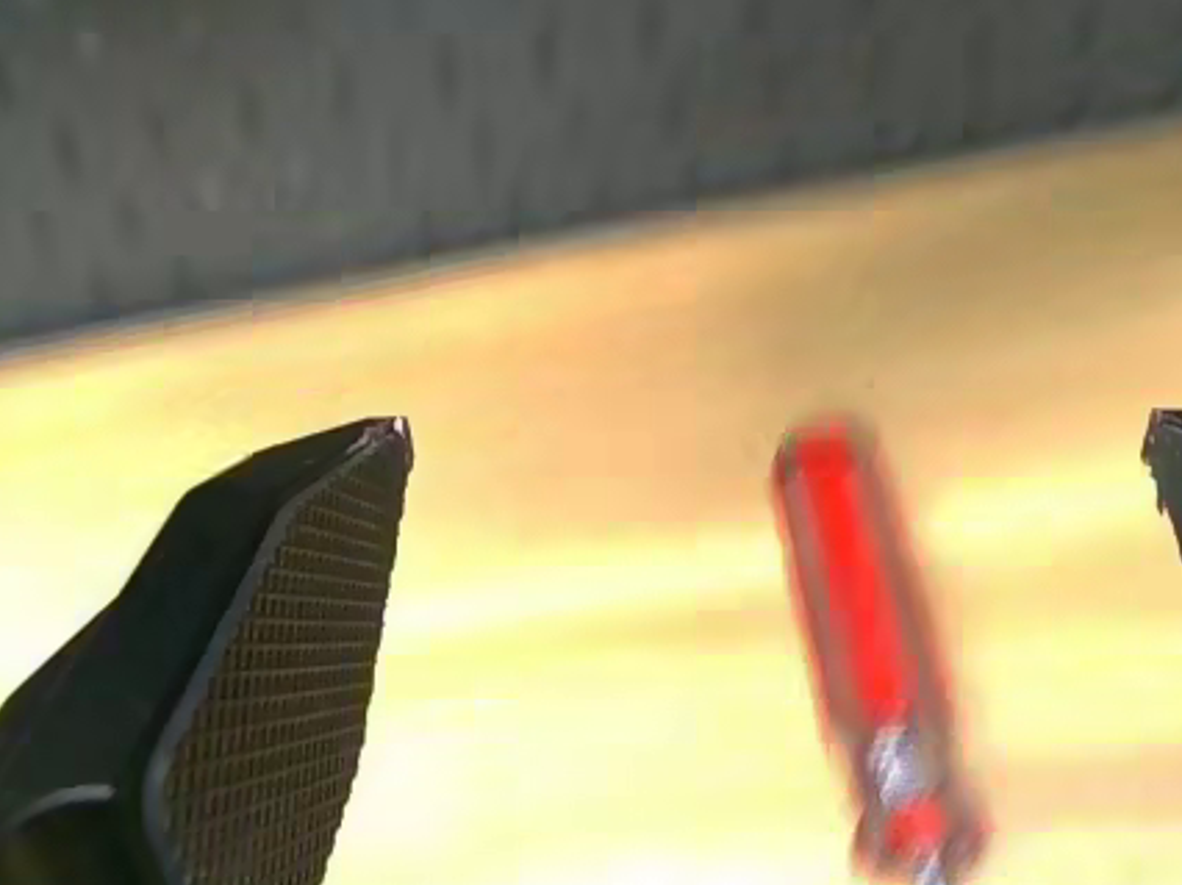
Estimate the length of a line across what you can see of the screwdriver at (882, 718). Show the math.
Real span ~ 2.7 cm
Endpoints: (824, 733), (950, 701)
Span in pixels = sqrt((950 - 824)**2 + (733 - 701)**2) = 130 px
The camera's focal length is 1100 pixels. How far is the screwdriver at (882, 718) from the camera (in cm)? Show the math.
Distance from the camera = focal length * real span / span in pixels = 1100 * 2.7 / 130 = 22.8 cm
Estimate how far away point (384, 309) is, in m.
0.324
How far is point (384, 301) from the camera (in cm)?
32.6
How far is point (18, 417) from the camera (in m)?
0.338
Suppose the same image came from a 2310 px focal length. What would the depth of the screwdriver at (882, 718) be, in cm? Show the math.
Distance from the camera = focal length * real span / span in pixels = 2310 * 2.7 / 130 = 48.0 cm
